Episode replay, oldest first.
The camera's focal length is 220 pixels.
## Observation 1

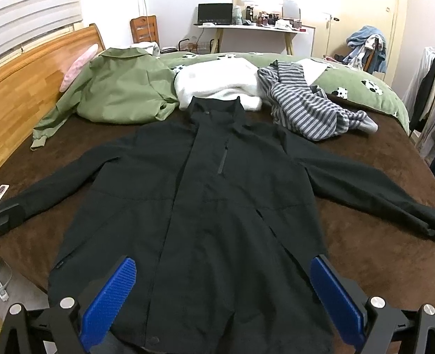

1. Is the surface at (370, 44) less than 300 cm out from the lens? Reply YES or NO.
YES
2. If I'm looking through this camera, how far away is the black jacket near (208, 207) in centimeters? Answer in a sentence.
The camera is 45.4 cm from the black jacket near (208, 207).
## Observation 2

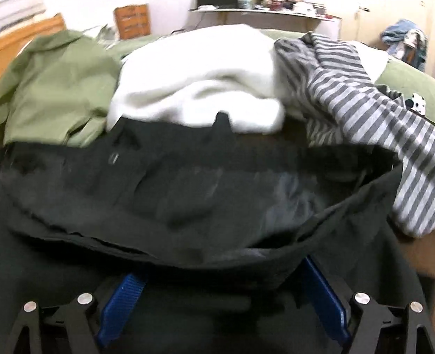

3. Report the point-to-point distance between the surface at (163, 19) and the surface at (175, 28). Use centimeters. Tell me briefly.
Roughly 16.3 cm.
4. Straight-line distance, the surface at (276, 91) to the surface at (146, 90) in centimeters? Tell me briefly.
About 22.7 cm apart.
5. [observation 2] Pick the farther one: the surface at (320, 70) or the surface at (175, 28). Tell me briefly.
Farther: the surface at (175, 28)
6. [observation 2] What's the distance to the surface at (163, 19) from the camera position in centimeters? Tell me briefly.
161.8 cm, roughly.
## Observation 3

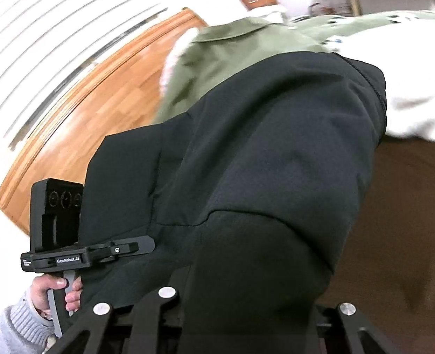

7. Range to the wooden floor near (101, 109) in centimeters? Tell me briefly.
Approximately 82.7 cm.
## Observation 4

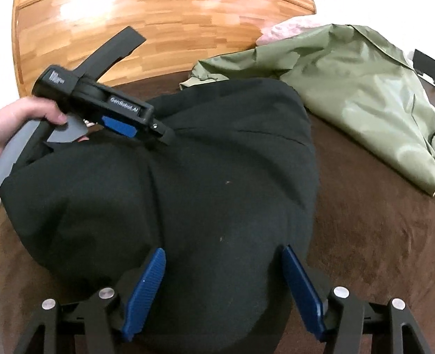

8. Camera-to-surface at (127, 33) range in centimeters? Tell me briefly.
Roughly 18.1 cm.
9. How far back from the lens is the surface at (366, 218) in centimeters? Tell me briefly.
Somewhere near 22.7 cm.
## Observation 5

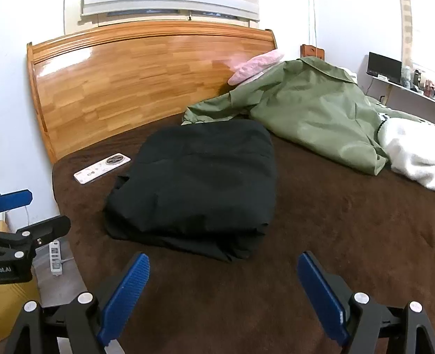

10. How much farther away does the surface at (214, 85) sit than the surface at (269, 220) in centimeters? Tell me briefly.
81.3 cm more distance.
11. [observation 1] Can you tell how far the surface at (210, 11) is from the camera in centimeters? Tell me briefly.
Around 178.6 cm.
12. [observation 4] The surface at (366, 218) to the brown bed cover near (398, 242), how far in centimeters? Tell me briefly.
roughly 6.0 cm
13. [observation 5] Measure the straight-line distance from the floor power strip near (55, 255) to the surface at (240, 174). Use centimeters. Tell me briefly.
Estimated: 95.2 cm.
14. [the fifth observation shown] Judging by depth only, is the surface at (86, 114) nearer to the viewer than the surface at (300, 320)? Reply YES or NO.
NO
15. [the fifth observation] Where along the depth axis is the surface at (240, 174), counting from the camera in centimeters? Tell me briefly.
31.6 cm.
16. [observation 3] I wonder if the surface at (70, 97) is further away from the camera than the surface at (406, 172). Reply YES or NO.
YES
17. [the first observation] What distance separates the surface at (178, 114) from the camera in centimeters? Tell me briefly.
Somewhere near 82.2 cm.
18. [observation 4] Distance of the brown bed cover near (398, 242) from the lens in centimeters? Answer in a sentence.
That's 19.5 cm.
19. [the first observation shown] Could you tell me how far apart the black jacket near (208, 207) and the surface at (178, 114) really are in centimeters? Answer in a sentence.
It comes to 50.0 cm.
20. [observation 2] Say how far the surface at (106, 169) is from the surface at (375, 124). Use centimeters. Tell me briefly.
About 33.4 cm, straight-line.
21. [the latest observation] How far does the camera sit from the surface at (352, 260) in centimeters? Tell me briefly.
Approximately 27.2 cm.
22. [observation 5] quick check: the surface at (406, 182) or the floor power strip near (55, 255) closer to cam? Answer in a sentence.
I'd say the surface at (406, 182).
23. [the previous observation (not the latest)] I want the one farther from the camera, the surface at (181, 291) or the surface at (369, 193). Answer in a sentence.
The surface at (369, 193) sits farther back.
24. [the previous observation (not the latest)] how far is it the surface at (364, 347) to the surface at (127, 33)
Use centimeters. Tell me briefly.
Approximately 38.0 cm.
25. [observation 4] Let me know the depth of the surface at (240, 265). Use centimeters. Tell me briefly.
Depth: 10.4 cm.
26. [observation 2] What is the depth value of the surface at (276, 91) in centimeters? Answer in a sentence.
The surface at (276, 91) sits about 35.1 cm away.
